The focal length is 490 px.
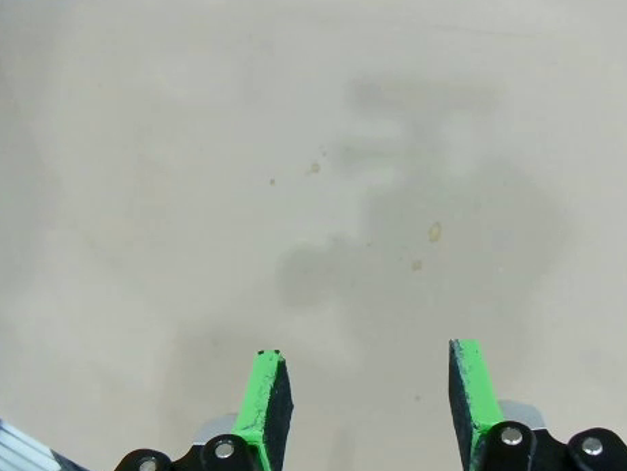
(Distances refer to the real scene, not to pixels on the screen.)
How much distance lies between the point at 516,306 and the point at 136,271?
0.24 m

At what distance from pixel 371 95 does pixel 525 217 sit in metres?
0.12

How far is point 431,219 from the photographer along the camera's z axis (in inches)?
11.05

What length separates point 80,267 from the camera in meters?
0.31

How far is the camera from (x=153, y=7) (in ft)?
0.89

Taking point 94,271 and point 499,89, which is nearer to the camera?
point 499,89

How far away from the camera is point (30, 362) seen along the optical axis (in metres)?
0.34

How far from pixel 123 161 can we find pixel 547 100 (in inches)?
10.21

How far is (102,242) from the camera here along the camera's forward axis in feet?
1.00

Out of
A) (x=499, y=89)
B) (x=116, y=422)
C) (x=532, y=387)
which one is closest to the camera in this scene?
(x=499, y=89)

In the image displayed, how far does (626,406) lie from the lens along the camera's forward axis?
0.963 feet

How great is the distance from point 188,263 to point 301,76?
0.432 feet

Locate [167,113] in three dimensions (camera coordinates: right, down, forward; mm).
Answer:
(-88, -73, 284)

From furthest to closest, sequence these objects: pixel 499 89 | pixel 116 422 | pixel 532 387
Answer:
pixel 116 422 > pixel 532 387 > pixel 499 89

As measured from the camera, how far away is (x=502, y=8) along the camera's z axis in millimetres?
250

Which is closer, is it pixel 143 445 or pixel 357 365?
pixel 357 365

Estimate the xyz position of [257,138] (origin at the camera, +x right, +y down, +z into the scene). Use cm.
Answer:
(-3.3, -5.6, 28.1)

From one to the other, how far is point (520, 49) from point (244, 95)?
16.2 centimetres

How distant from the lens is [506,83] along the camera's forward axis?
0.26 metres

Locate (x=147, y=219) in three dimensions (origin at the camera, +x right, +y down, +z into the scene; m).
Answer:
(-0.105, -0.010, 0.299)

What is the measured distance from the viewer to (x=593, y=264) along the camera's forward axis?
275 millimetres

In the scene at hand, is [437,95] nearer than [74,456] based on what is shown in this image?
Yes
